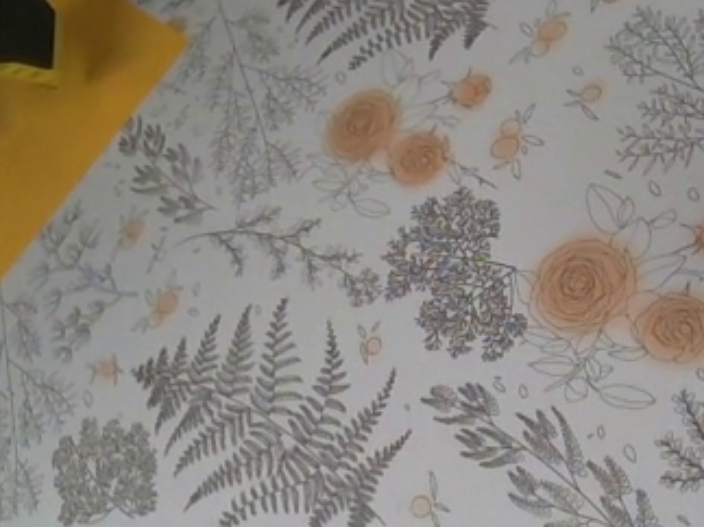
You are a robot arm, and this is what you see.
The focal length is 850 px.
In terms of distance from the camera, by what margin does the sheet located at 27,160 exceed the point at 607,393?
roughly 0.256 m

What is the distance between the camera and the point at 203,282?
roughly 0.428 m

Quick one: the point at 46,72 nearer the lens than the point at 310,332?
no

